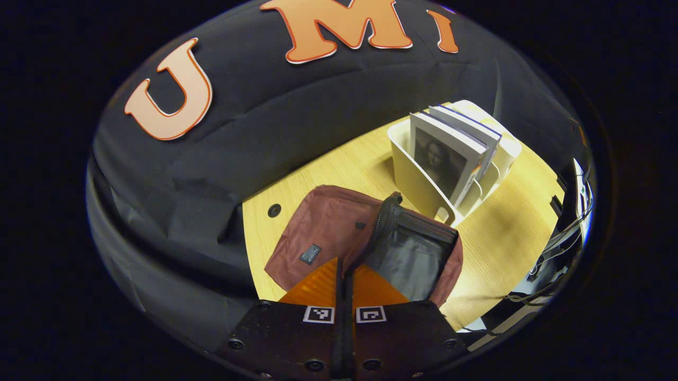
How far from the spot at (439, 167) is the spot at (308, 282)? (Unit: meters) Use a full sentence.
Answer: Measured point to point, the spot at (308, 282) and the spot at (439, 167) are 0.278 meters apart.
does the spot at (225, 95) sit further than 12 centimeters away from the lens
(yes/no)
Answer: Yes
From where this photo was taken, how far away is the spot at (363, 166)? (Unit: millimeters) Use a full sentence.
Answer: The camera sees the spot at (363, 166) at a depth of 479 millimeters.
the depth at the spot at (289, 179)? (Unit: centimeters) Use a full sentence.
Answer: The spot at (289, 179) is at a depth of 54.3 centimeters.
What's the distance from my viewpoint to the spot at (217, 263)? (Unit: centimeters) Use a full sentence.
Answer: The spot at (217, 263) sits 46.3 centimeters from the camera.
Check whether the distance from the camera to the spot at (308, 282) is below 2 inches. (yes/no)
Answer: No
